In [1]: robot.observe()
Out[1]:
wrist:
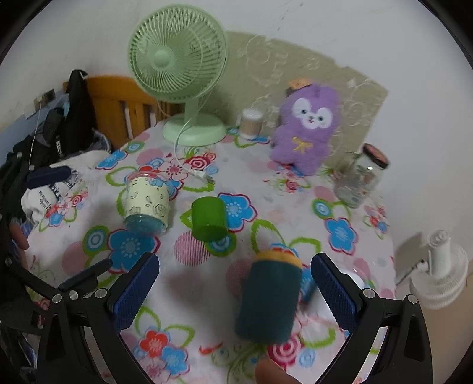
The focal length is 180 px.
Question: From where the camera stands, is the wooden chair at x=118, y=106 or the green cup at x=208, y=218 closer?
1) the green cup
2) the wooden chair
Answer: 1) the green cup

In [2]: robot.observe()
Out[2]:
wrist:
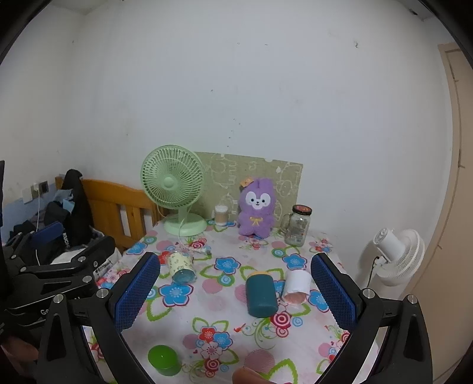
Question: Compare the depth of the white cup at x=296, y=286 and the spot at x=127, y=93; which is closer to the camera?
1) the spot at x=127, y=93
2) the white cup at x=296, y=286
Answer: 2) the white cup at x=296, y=286

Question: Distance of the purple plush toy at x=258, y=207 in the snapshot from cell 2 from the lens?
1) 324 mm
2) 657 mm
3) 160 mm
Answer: 2) 657 mm

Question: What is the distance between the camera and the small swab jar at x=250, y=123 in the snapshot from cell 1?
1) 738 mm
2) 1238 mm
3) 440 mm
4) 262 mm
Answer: 3) 440 mm

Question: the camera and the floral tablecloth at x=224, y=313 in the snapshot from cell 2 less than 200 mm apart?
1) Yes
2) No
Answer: 2) No

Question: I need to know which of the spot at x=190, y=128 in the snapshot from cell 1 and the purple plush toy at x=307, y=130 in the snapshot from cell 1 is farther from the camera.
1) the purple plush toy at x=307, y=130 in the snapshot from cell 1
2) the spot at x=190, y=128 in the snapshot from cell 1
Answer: 2) the spot at x=190, y=128 in the snapshot from cell 1

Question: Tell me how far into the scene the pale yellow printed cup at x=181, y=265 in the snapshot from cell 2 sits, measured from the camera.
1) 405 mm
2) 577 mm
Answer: 1) 405 mm

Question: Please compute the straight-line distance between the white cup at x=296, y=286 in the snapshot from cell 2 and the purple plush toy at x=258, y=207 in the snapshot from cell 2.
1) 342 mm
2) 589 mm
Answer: 1) 342 mm

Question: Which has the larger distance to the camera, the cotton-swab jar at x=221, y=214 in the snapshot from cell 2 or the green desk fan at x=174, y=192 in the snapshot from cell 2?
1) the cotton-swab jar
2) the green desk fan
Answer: 1) the cotton-swab jar

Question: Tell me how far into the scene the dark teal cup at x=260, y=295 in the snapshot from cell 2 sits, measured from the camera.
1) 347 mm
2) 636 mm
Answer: 1) 347 mm

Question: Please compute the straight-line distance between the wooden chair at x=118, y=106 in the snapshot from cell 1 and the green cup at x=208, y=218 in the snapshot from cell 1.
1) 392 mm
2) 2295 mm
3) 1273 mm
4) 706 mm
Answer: 4) 706 mm

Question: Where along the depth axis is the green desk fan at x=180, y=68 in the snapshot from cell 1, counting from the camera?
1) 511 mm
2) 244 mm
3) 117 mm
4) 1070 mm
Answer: 2) 244 mm

